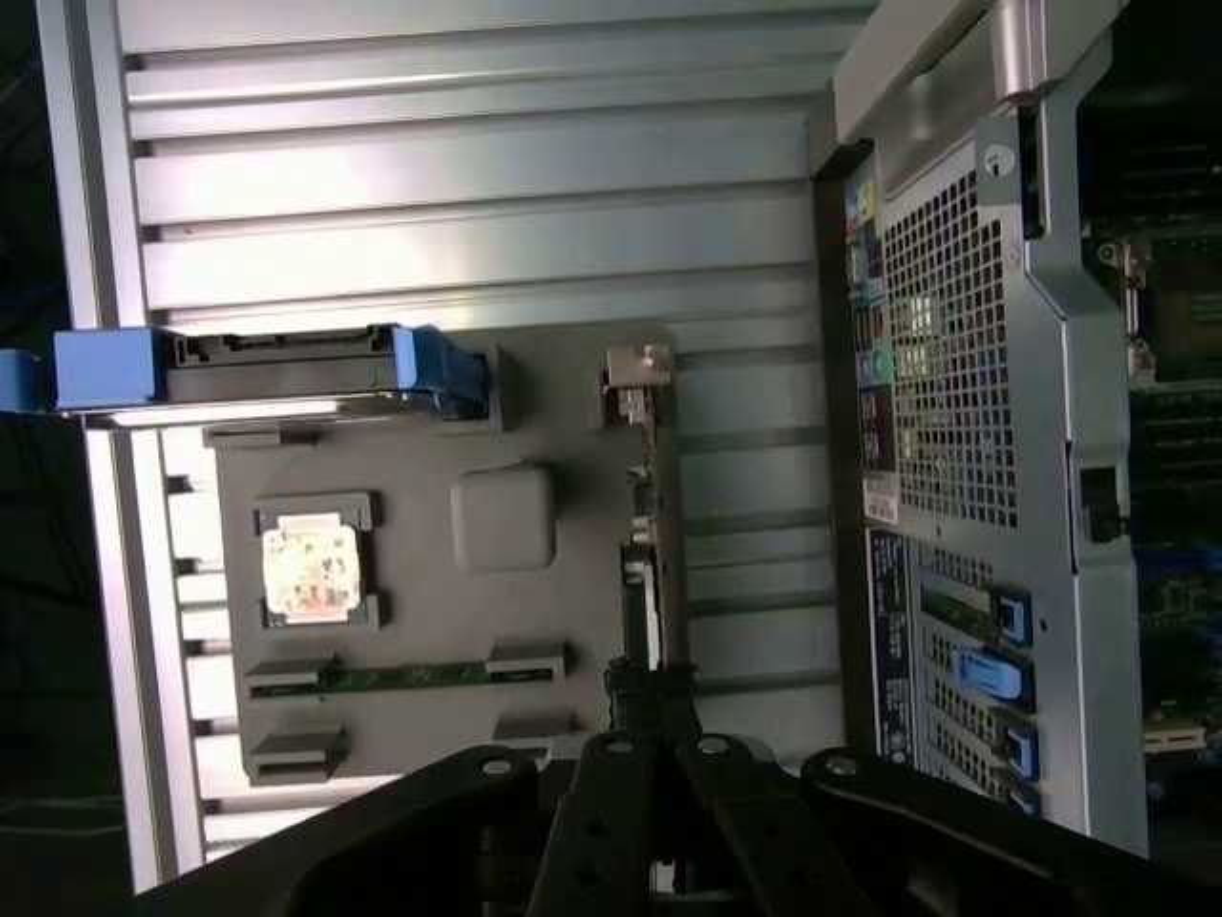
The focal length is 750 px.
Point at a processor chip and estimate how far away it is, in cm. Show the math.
Location: (312, 554)
Endpoints: (307, 515), (316, 623)
Apparent span = √((316 − 307)² + (623 − 515)²) = 108 px
True span ≈ 5.0 cm
Depth = focal length × true span ÷ apparent span = 750 × 5.0 ÷ 108 = 34.7 cm
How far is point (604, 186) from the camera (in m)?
0.355
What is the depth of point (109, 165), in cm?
35.3
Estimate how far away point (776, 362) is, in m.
0.360
